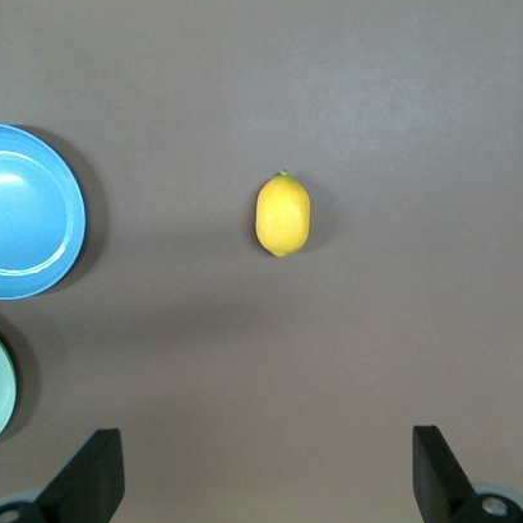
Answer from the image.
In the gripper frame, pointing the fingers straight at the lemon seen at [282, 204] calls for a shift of 0.006 metres to the left and 0.070 metres up.
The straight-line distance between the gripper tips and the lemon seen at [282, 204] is 0.376 metres.
